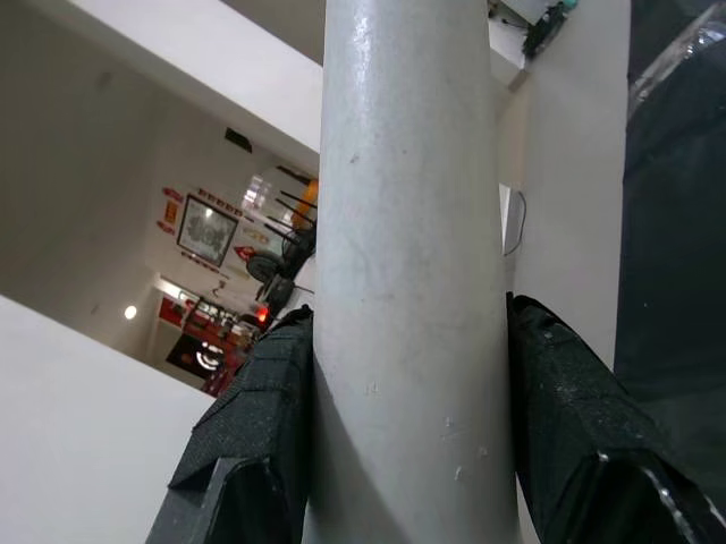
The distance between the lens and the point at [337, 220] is 8.2 centimeters.
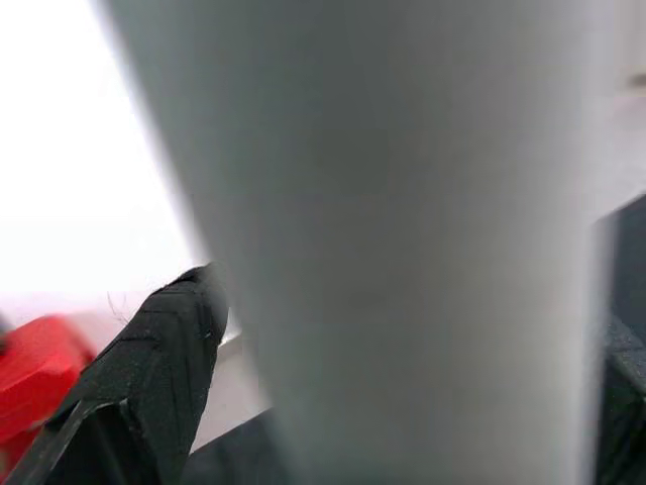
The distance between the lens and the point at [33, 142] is 77.2 centimeters.
